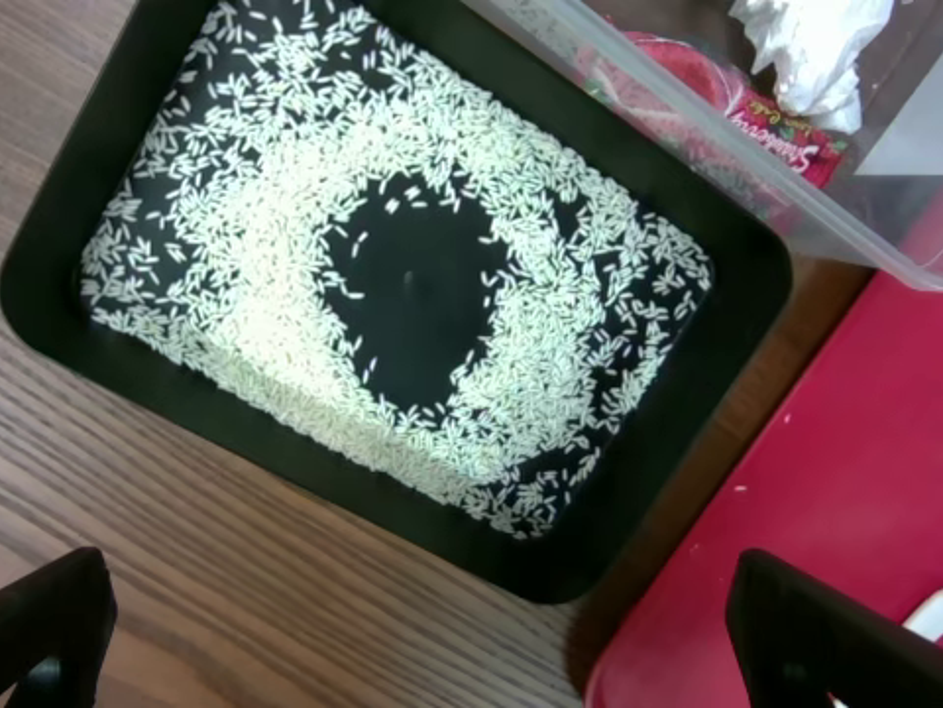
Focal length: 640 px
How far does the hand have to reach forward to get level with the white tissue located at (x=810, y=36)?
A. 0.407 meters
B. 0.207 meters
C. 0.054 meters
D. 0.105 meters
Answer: B.
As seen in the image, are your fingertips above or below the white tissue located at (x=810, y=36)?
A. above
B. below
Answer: B.
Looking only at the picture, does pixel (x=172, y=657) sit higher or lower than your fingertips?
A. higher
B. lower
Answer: B.
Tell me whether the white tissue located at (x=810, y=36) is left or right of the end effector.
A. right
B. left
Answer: A.
